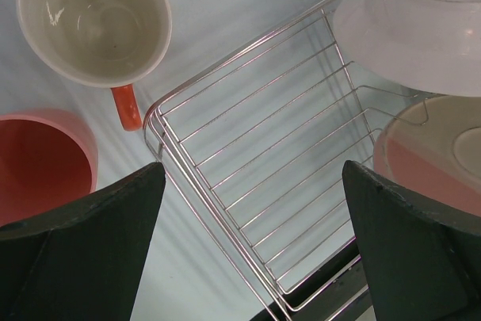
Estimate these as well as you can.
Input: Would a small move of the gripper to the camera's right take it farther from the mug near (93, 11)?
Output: yes
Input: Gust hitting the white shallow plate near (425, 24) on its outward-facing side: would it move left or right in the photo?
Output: left
